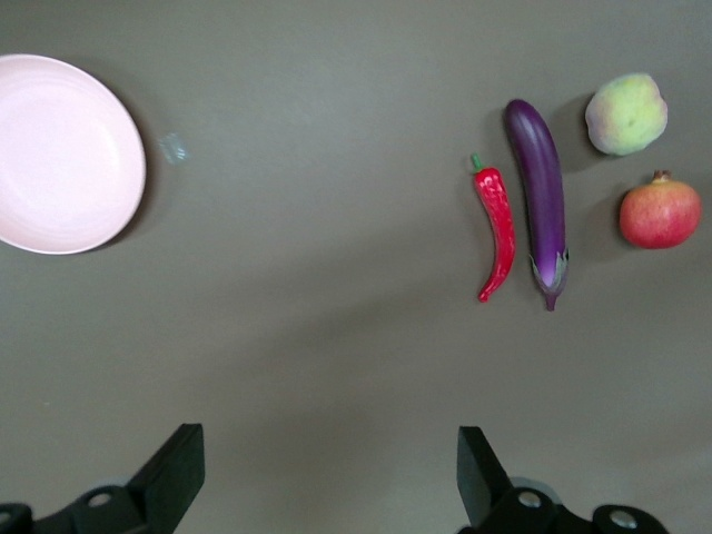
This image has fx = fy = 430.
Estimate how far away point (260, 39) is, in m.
0.452
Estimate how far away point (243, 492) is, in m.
0.567
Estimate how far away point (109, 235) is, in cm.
46.1
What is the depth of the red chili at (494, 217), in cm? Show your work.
Real size ≈ 14.1 cm
Edge pixels: (492, 168), (497, 287)
Size in pixels = √((497 - 492)² + (287 - 168)²) = 119 px
Depth = focal length · real size / size in pixels = 430 · 14.1 / 119 = 50.9 cm
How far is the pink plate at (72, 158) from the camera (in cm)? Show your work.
Real size ≈ 19.0 cm
Edge pixels: (72, 66), (72, 253)
Size in pixels = 253 - 66 = 187 px
Depth = focal length · real size / size in pixels = 430 · 19.0 / 187 = 43.7 cm
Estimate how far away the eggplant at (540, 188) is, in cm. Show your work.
Real size ≈ 22.7 cm
Edge pixels: (523, 100), (561, 293)
Size in pixels = √((561 - 523)² + (293 - 100)²) = 197 px
Depth = focal length · real size / size in pixels = 430 · 22.7 / 197 = 49.5 cm
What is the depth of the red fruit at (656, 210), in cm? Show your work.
Real size ≈ 7.8 cm
Edge pixels: (634, 188), (686, 240)
Size in pixels = √((686 - 634)² + (240 - 188)²) = 74 px
Depth = focal length · real size / size in pixels = 430 · 7.8 / 74 = 45.3 cm
